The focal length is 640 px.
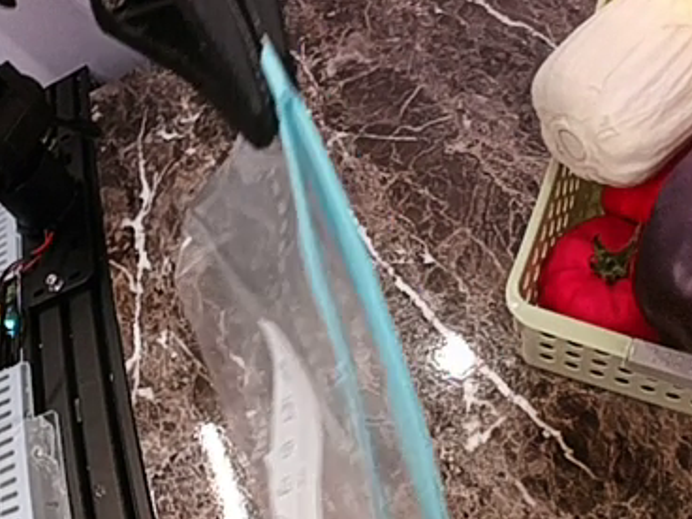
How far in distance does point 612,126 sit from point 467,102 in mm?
227

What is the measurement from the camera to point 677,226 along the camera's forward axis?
0.802 feet

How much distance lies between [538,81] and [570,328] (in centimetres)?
11.6

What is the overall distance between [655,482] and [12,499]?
0.40 meters

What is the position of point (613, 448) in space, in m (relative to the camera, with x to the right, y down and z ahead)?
(0.146, 0.102, 0.321)

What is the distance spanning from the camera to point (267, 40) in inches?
4.65

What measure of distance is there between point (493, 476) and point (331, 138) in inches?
11.20

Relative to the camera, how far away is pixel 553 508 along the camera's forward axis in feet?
1.02

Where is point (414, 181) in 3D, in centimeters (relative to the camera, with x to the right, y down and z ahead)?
(4.9, -5.5, 45.3)

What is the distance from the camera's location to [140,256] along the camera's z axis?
1.565 ft

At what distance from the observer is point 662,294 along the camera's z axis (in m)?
0.25

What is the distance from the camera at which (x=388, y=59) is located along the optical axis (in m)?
0.54

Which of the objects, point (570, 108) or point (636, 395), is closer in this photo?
point (570, 108)

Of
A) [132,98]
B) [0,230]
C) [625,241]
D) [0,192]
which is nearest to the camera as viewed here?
[625,241]

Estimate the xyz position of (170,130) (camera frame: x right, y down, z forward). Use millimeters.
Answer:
(-156, -115, 553)

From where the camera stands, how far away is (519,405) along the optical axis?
349 millimetres

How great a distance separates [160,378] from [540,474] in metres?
0.25

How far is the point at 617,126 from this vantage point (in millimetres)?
268

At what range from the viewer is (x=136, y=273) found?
46.9 centimetres

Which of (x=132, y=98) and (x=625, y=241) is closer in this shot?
(x=625, y=241)

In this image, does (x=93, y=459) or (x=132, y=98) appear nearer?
(x=93, y=459)

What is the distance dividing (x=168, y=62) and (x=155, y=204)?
37.6 cm

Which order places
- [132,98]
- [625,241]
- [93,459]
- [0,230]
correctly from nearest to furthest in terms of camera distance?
[625,241], [93,459], [0,230], [132,98]
